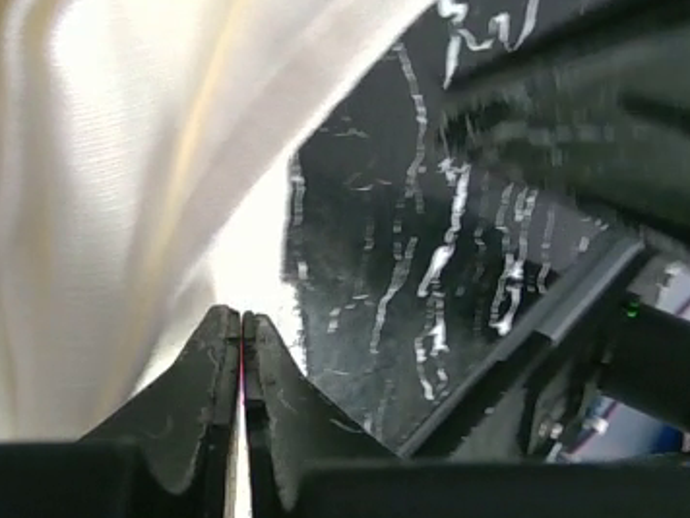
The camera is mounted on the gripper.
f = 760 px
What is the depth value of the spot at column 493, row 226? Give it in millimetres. 317 mm
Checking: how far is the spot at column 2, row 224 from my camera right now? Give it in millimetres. 126 mm
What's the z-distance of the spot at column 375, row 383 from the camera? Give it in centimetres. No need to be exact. 28 cm
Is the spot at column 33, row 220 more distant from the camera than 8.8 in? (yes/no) no
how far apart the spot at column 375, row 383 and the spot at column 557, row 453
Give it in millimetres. 256 mm
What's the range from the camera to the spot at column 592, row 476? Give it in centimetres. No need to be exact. 4 cm
